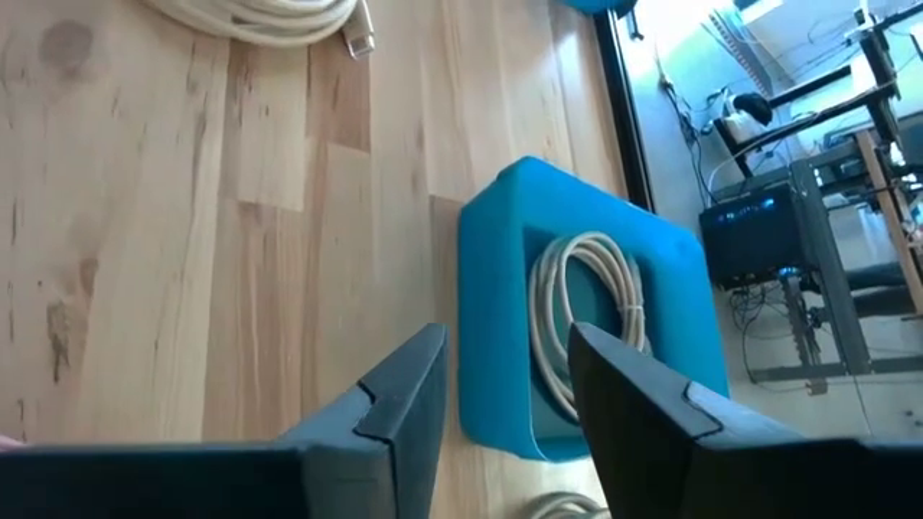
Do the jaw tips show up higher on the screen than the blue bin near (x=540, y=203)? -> No
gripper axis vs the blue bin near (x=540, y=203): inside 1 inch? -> No
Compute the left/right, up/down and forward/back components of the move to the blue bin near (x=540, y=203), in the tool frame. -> 4.2 centimetres to the right, 2.8 centimetres down, 24.9 centimetres forward
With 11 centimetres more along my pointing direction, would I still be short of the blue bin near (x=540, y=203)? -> Yes
